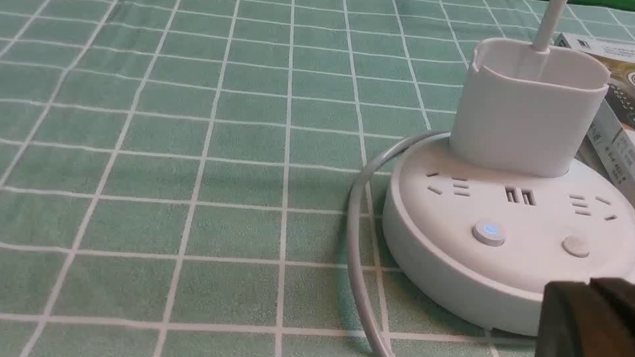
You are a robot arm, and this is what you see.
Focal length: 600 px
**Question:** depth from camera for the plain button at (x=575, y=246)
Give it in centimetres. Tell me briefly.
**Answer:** Approximately 28.1 cm.

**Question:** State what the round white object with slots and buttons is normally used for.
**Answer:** supplying power to plugged-in devices

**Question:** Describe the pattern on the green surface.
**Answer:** It has a grid of pale lines forming green squares.

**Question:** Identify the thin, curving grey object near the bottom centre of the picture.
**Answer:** a cable

